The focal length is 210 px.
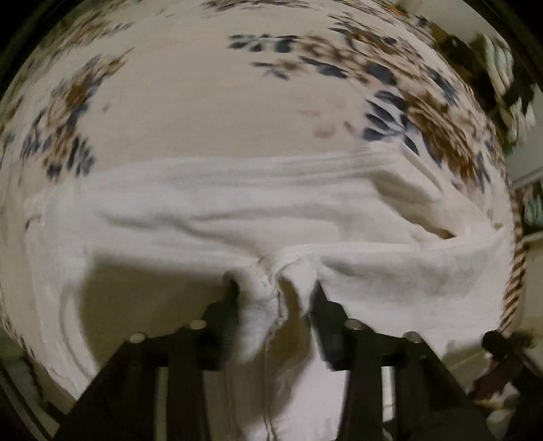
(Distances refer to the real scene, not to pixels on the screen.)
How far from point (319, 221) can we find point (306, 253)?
0.077ft

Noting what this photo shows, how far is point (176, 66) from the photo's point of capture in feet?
0.398

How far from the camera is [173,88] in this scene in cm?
11.7

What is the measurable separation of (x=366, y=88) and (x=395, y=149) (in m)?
0.072

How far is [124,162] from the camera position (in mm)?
104

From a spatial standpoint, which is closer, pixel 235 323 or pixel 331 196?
pixel 235 323

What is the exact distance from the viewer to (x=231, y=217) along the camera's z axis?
11.3 cm

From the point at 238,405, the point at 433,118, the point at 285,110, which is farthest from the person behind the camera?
the point at 433,118

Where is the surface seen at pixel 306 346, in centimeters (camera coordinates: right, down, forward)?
(1.8, 6.1, 9.7)

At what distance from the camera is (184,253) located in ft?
0.357

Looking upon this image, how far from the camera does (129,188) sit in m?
0.103

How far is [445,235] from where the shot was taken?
0.139 m

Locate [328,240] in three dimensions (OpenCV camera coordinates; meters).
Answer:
(0.034, 0.005, 0.122)

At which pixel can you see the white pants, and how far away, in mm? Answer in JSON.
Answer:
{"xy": [237, 217], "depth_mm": 114}

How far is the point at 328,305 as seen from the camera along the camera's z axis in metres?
0.093

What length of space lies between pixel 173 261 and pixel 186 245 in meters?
0.012

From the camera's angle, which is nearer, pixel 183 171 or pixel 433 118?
pixel 183 171

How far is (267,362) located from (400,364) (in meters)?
0.071
